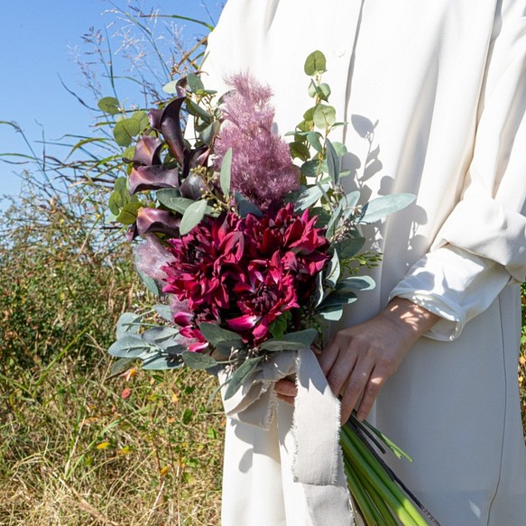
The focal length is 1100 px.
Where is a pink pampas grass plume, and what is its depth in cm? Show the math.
Position in the image: (254, 144)
Endpoints: (236, 76), (267, 207)
Size in the image = √((267 − 236)² + (207 − 76)²) = 135 px
Actual size ≈ 17.8 cm
Depth = focal length × actual size / size in the image = 1100 × 17.8 / 135 = 145.0 cm
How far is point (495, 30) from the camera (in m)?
1.543
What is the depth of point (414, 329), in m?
1.486
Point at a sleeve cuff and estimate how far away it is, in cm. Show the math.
Position in the image: (438, 309)
Endpoints: (399, 286), (461, 331)
Size in the image = √((461 − 399)² + (331 − 286)²) = 77 px
Actual size ≈ 10.4 cm
Depth = focal length × actual size / size in the image = 1100 × 10.4 / 77 = 148.6 cm
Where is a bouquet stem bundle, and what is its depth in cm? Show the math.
Position in the image: (377, 479)
Endpoints: (346, 424), (404, 525)
Size in the image = √((404 − 346)² + (525 − 424)²) = 116 px
Actual size ≈ 16.0 cm
Depth = focal length × actual size / size in the image = 1100 × 16.0 / 116 = 151.7 cm
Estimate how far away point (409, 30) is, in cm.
154.3
